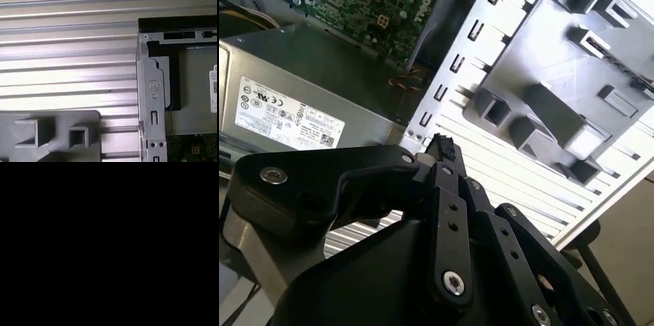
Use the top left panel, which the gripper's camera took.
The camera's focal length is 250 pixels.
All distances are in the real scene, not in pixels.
range the point at column 15, row 84 to the point at column 169, row 50: 27cm.
3D dist the point at column 187, row 2 to the point at column 56, row 90: 24cm.
estimated depth of the point at column 187, row 2: 38cm.
the point at column 56, row 90 z-depth: 39cm.
depth at the point at column 169, row 50: 21cm.
the point at column 205, row 45 camera range: 22cm.
